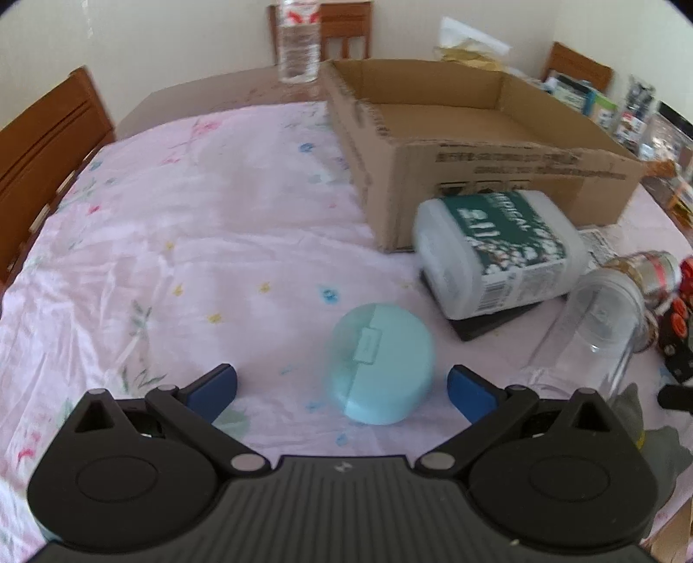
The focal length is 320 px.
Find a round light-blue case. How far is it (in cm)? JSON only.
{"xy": [381, 364], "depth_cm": 13.1}
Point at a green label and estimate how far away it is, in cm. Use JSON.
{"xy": [497, 251], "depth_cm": 13.2}
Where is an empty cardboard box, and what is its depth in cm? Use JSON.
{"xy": [484, 143], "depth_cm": 14.5}
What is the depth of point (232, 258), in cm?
19.4
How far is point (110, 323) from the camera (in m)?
0.160
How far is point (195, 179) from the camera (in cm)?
25.1
